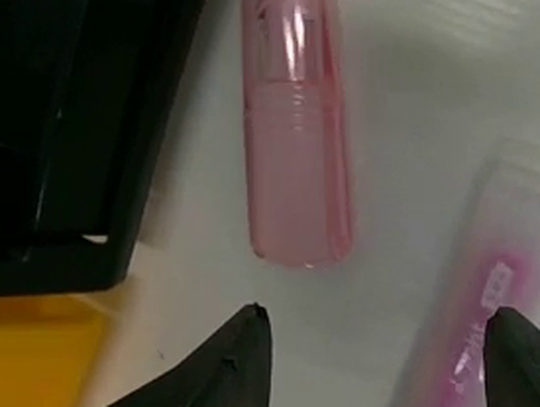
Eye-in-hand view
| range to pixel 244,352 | 12.2cm |
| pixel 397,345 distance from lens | 21.4cm |
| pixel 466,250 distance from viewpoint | 19.7cm |
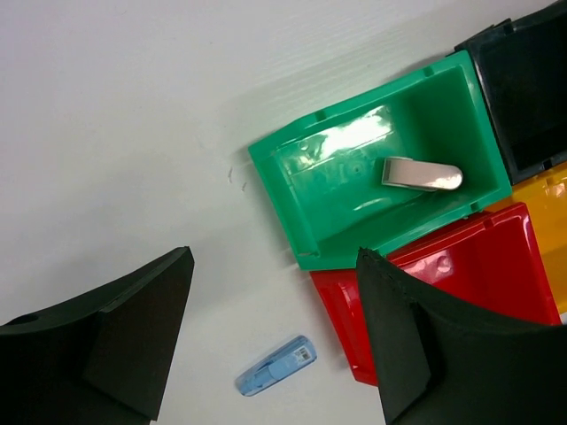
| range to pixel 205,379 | 34.2cm |
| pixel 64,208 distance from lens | 30.8cm |
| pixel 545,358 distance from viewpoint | 4.5cm |
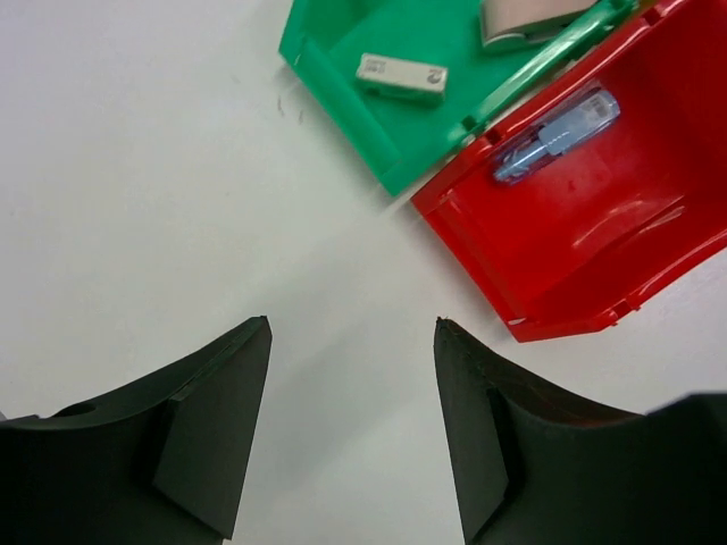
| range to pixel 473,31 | 29.0cm |
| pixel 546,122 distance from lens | 28.0cm |
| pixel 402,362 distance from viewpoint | 32.9cm |
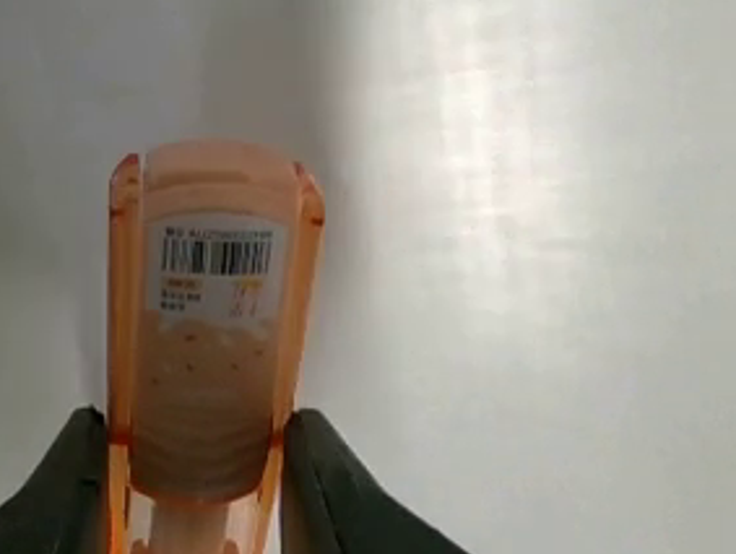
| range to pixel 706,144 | 16.5cm |
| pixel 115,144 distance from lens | 15.7cm |
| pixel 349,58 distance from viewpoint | 15.4cm |
